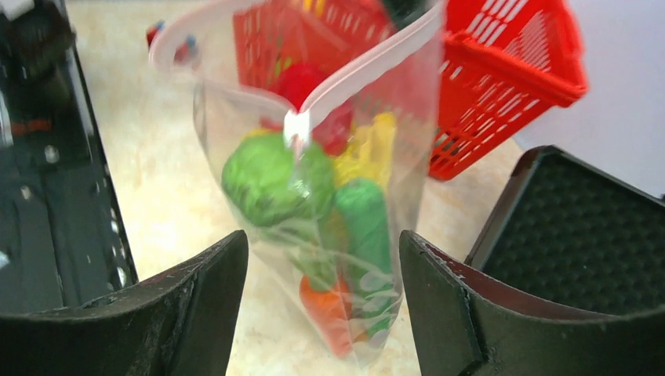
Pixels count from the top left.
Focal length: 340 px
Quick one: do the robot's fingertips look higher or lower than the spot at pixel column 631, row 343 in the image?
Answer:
higher
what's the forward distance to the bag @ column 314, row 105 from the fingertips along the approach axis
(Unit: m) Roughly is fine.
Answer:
0.04 meters
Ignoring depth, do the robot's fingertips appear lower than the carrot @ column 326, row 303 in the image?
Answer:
no
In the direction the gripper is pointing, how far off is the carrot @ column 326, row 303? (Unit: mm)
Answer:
20 millimeters
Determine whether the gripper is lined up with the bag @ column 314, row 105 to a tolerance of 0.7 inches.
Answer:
no
